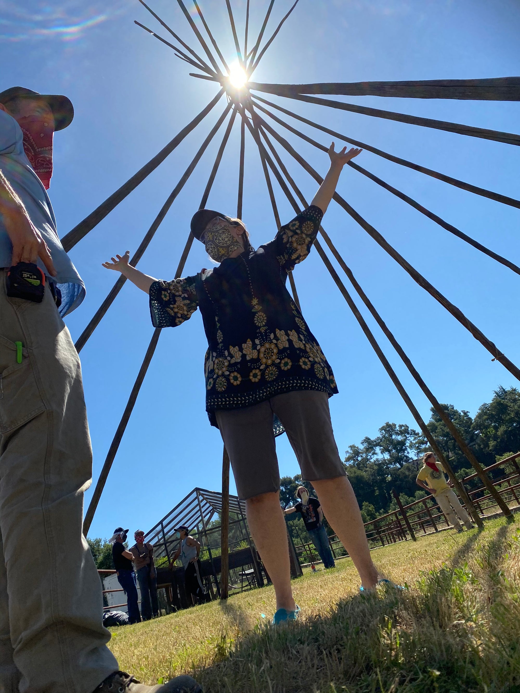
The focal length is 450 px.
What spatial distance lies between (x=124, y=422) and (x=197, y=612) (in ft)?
6.50

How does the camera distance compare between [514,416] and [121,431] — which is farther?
[514,416]

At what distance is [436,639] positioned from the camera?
1037mm

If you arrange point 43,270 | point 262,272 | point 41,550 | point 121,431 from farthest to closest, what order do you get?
point 121,431 → point 262,272 → point 43,270 → point 41,550

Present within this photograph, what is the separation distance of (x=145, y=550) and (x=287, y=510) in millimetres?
3064

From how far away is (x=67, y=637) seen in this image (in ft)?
3.23

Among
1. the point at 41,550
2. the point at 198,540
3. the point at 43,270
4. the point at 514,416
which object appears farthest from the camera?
the point at 514,416

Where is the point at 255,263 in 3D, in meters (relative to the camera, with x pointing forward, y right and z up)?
(2.51, -0.02, 0.46)

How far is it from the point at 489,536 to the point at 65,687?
3290 millimetres

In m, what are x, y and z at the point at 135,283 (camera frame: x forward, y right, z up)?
(2.86, -0.79, 0.40)

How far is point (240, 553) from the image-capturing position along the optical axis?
10.8 metres

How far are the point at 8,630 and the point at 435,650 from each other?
1.04 m

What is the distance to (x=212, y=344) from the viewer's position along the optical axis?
8.14 feet

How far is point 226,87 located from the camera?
465cm

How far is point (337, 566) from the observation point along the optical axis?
676cm

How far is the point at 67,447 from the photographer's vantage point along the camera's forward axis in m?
1.19

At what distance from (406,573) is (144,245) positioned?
10.3 ft

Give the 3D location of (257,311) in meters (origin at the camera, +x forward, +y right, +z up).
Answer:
(2.41, -0.01, 0.19)

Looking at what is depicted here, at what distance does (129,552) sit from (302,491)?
10.9 ft

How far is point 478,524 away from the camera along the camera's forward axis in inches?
180

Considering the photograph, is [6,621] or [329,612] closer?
[6,621]

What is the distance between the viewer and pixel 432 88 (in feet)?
7.27

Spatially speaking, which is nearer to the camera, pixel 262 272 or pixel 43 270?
pixel 43 270
